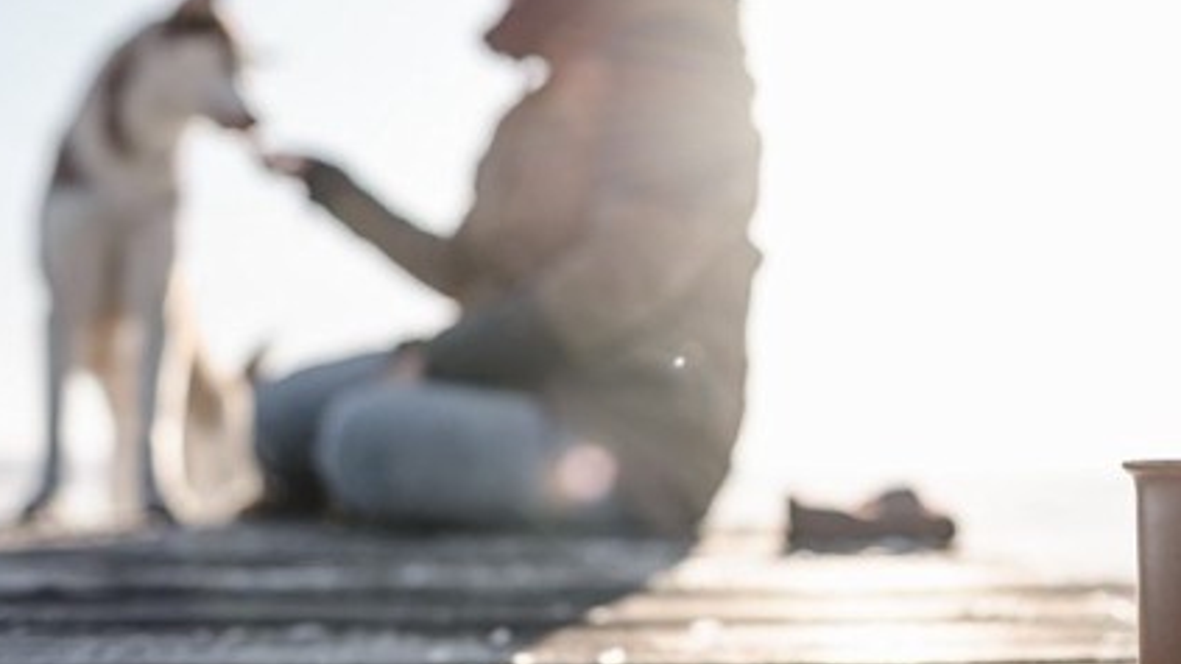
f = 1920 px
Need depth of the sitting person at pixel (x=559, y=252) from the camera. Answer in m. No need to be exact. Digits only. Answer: 2.1
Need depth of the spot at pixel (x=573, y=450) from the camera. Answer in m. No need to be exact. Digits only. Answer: 2.0
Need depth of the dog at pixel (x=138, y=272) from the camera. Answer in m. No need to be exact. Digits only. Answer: 3.0
